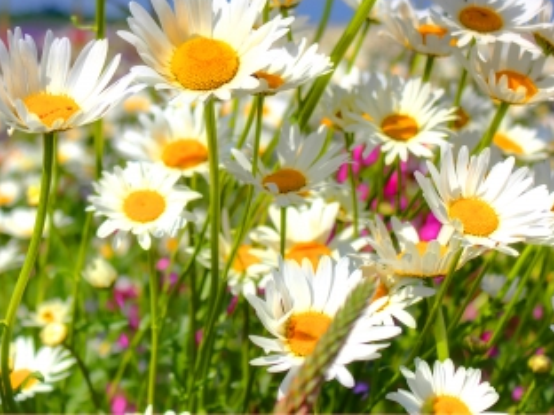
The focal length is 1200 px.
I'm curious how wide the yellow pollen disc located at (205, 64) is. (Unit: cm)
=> 1.9 cm
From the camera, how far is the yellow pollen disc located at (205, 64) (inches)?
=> 13.0 in
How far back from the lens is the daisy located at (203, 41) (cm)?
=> 34.1 cm
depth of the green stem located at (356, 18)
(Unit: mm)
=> 358 mm
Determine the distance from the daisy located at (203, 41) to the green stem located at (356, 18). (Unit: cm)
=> 4.8 cm
